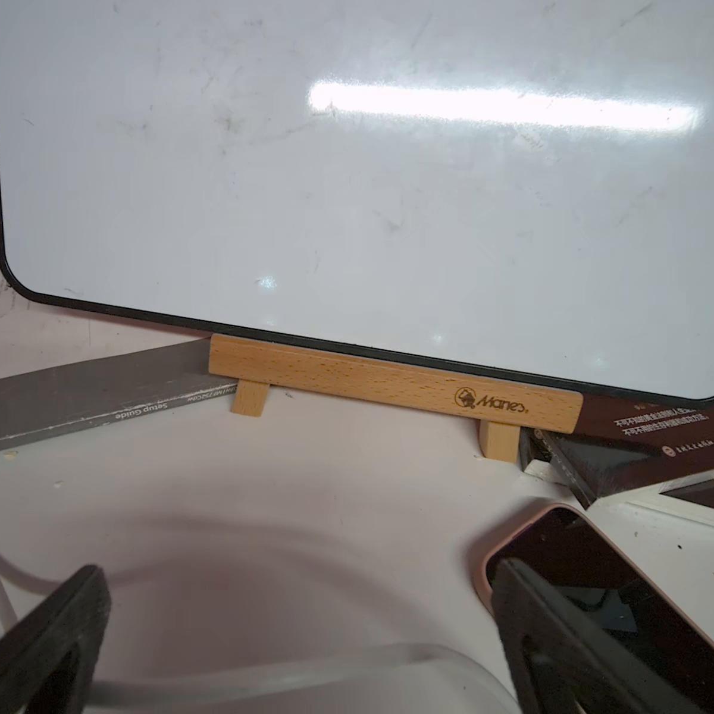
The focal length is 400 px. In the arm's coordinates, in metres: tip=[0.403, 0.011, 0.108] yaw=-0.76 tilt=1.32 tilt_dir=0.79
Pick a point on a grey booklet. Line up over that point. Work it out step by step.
Grey booklet: pixel (30, 408)
Spot straight below the gripper: (281, 685)
Offset right in the image ≈ -0.149 m
Offset up in the image ≈ 0.115 m
Image right, in the arm's axes = (cos(yaw), sin(yaw)) = (cos(-0.76), sin(-0.76)) = (0.725, -0.689)
Image up, in the arm's axes = (-sin(yaw), cos(yaw)) = (0.689, 0.725)
Move = offset right * image right + offset up * image up = -0.149 * (0.725, -0.689) + 0.115 * (0.689, 0.725) = (-0.029, 0.186) m
Goal = tip + move = (0.403, 0.011) + (-0.029, 0.186) = (0.374, 0.197) m
Distance to move = sqrt((-0.029)^2 + 0.186^2) = 0.188 m
Lined up before moving (within 0.02 m)? 0.188 >= 0.02, so no
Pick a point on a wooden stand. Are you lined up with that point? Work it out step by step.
Wooden stand: pixel (389, 385)
Spot straight below the gripper: (281, 685)
Offset right in the image ≈ 0.049 m
Offset up in the image ≈ 0.107 m
Image right, in the arm's axes = (cos(yaw), sin(yaw)) = (cos(-0.76), sin(-0.76)) = (0.725, -0.689)
Image up, in the arm's axes = (-sin(yaw), cos(yaw)) = (0.689, 0.725)
Move = offset right * image right + offset up * image up = 0.049 * (0.725, -0.689) + 0.107 * (0.689, 0.725) = (0.109, 0.044) m
Goal = tip + move = (0.403, 0.011) + (0.109, 0.044) = (0.512, 0.055) m
Distance to move = sqrt(0.109^2 + 0.044^2) = 0.118 m
Lined up (within 0.02 m)? 0.118 >= 0.02, so no
